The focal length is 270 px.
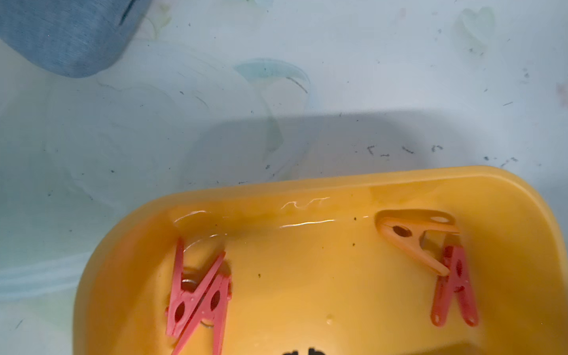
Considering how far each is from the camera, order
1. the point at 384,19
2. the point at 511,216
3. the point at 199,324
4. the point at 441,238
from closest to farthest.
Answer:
the point at 511,216 → the point at 199,324 → the point at 441,238 → the point at 384,19

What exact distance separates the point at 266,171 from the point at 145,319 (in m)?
0.113

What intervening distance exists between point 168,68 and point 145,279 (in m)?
0.134

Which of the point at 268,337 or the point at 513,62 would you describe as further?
the point at 513,62

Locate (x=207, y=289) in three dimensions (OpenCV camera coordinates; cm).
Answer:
(-4.8, 6.7, 16.8)

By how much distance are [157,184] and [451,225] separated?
0.212 m

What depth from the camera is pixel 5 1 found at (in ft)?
0.539

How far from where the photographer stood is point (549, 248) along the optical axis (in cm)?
13.1

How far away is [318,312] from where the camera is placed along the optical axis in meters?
0.177

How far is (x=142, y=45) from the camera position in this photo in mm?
202

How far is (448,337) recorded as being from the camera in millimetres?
180

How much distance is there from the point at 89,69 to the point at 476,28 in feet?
0.960

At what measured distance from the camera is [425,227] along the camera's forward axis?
0.185 m

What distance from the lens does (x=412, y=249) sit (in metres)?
0.181

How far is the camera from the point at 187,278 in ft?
0.572

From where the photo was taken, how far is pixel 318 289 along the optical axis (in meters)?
0.179

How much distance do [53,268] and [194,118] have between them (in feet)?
0.413

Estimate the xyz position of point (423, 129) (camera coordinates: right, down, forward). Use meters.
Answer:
(0.111, -0.035, 0.208)

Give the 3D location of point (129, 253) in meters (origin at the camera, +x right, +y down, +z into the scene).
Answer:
(-0.073, 0.035, 0.131)

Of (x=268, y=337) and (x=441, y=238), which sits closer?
(x=268, y=337)

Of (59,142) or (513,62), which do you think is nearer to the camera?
(59,142)

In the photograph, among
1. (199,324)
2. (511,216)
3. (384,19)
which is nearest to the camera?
(511,216)

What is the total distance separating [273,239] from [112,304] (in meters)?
0.094
